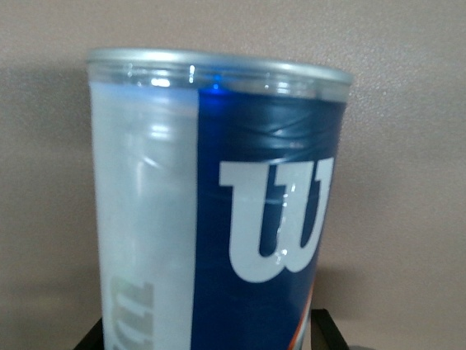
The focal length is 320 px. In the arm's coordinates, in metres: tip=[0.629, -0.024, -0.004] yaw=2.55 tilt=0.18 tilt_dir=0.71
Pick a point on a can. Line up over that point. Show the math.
Can: pixel (219, 230)
Spot straight below the gripper: (217, 315)
Gap right in the picture ≈ 0.009 m
Gap up in the picture ≈ 0.071 m
Picture right, in the arm's axes = (cos(yaw), sin(yaw)) = (cos(2.55), sin(2.55)) = (-0.830, 0.558)
Picture up, in the arm's axes = (-sin(yaw), cos(yaw)) = (-0.558, -0.830)
Move = gap right × picture right + gap up × picture up = 0.009 × (-0.830, 0.558) + 0.071 × (-0.558, -0.830) = (-0.047, -0.054) m
Target = tip + move = (0.629, -0.024) + (-0.047, -0.054) = (0.582, -0.078) m
Length of the move = √((-0.047)² + (-0.054)²) = 0.072 m
Lined up already (within 0.02 m)? 0.072 ≥ 0.02, so no
